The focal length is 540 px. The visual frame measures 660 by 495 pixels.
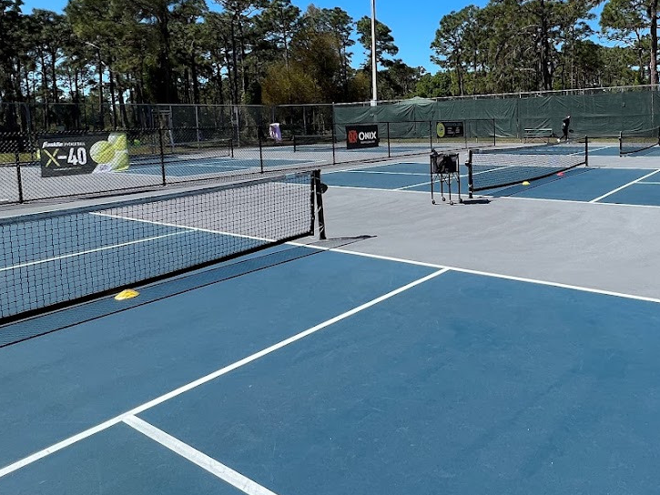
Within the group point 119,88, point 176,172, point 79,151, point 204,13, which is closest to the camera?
point 79,151

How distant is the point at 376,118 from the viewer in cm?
3494

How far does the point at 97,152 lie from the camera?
1715 cm

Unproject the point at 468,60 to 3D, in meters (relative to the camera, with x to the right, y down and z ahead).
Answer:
(19.12, -25.86, 69.80)

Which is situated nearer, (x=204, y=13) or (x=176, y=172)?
(x=176, y=172)

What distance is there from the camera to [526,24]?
44.9m

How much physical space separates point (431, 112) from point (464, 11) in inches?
1563

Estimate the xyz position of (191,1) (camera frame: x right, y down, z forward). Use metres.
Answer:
(-11.52, -21.17, 46.89)

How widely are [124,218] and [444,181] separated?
7.24 metres

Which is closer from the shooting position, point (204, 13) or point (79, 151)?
point (79, 151)

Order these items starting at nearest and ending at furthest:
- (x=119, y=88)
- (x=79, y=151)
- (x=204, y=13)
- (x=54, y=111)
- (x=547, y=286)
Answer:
1. (x=547, y=286)
2. (x=79, y=151)
3. (x=54, y=111)
4. (x=204, y=13)
5. (x=119, y=88)

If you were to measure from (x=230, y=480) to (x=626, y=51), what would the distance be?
75.0 meters

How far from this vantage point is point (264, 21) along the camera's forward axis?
5403cm

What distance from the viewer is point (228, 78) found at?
64840 mm

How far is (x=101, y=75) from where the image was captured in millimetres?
61757

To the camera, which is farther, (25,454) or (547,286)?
(547,286)

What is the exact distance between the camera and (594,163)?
55.1ft

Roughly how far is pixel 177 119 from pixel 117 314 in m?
30.6

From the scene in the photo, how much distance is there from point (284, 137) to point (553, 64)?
34349 millimetres

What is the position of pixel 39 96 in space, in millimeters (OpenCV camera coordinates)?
(-32509, -17991, 68844)

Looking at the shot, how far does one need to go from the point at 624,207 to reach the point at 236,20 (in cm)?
5156

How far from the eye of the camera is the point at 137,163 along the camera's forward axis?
89.6 ft

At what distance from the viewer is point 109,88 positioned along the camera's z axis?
66004 mm
